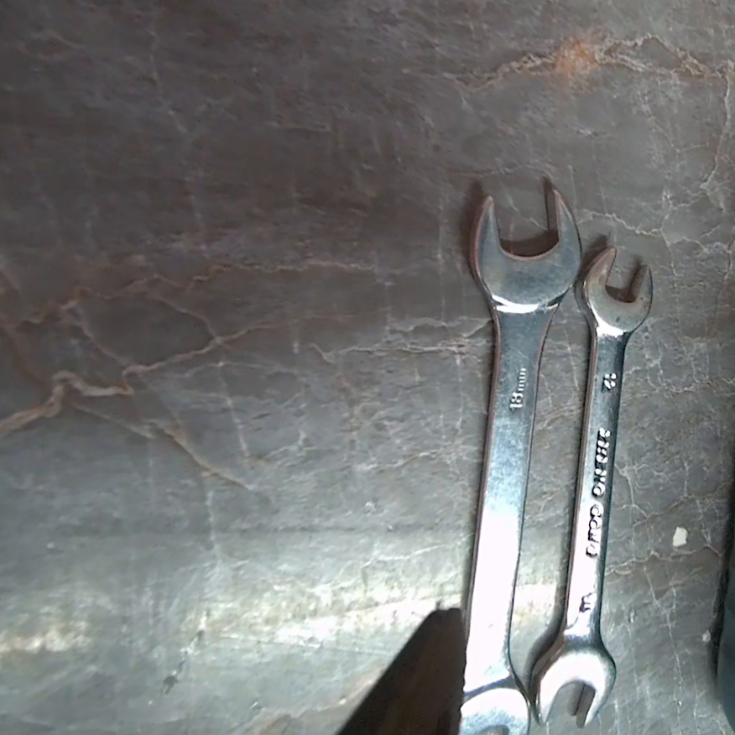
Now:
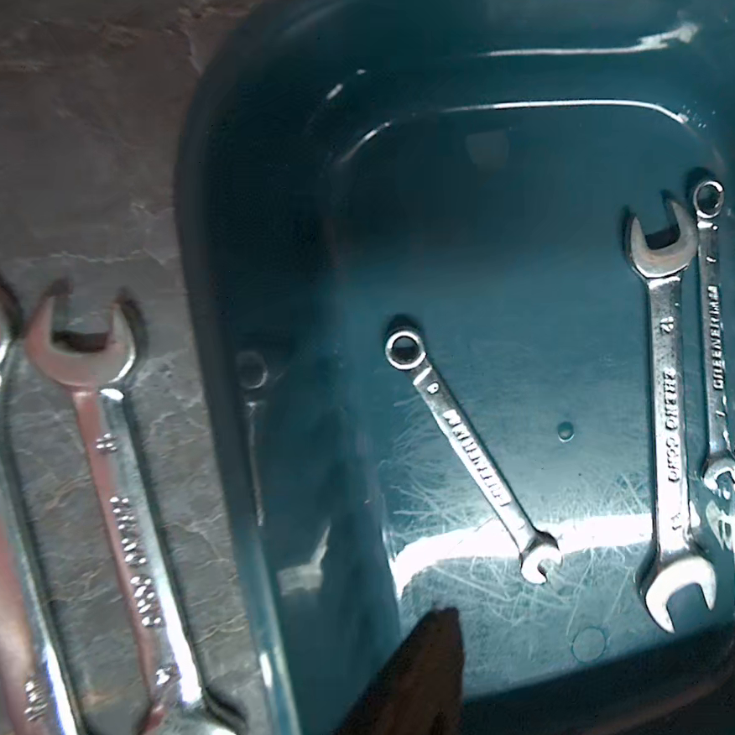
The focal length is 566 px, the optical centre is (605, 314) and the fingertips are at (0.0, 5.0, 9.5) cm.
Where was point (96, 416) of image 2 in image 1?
[607, 356]
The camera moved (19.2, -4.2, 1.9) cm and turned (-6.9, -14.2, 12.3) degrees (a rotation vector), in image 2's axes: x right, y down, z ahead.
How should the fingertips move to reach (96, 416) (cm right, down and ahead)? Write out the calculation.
In image 1: (607, 356)
Lens distortion: small
Without the rotation = (607, 356) rotated by (6.9, 14.2, -12.3) degrees = (751, 271)
Disparity in x = 751 - 96 = 655 px
Pixels from centre = 751 - 605 = 146 px
Depth = (focal length · move right - pixels from centre · move ahead) / disparity = (566 · 19.2 - 146 · 1.9) / 655 = (10867.2 - 277.4) / 655 = 10589.8 / 655 = 16.2 cm
Right of the camera = (x - centre x) · depth / focal length = (96 - 605) · 16.2 / 566 = -14.6 cm
Down from the camera = (y - centre y) · depth / focal length = (416 - 314) · 16.2 / 566 = 2.9 cm
From the fingertips = (right, down, depth) - fingertips = (-14.6, 2.9, 16.2) - (0.0, 5.0, 9.5) = (-14.6, -2.1, 6.7) cm
Between the fingers? no
